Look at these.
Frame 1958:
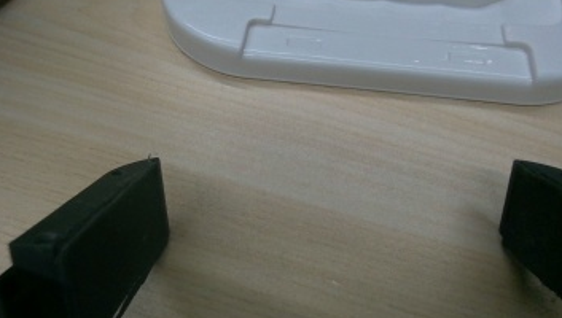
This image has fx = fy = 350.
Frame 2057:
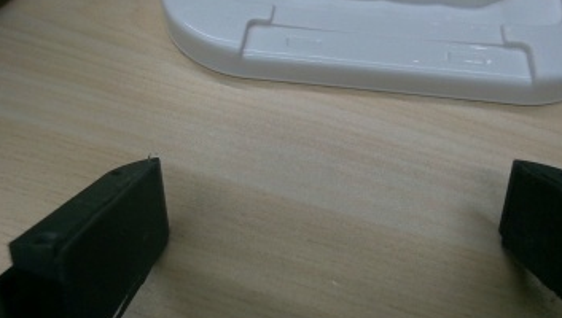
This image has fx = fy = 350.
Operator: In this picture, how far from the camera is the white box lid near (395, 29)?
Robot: 4.7 in
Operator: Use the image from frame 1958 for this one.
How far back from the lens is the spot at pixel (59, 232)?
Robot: 2.1 in
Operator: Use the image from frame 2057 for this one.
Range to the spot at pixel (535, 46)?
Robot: 4.2 in
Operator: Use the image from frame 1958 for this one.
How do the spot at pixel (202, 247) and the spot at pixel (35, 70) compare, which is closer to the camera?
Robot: The spot at pixel (202, 247)
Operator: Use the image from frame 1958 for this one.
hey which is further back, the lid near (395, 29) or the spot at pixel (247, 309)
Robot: The lid near (395, 29)
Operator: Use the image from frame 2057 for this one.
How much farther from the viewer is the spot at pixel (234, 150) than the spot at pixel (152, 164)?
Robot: 1.3 in
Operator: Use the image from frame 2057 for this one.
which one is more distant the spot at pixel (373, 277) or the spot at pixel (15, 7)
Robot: The spot at pixel (15, 7)
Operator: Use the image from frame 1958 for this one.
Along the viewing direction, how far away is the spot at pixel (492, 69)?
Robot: 4.2 in
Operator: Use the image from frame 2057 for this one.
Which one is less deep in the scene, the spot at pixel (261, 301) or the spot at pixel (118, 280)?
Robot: The spot at pixel (118, 280)
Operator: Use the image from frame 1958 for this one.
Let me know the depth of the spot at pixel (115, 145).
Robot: 4.5 in
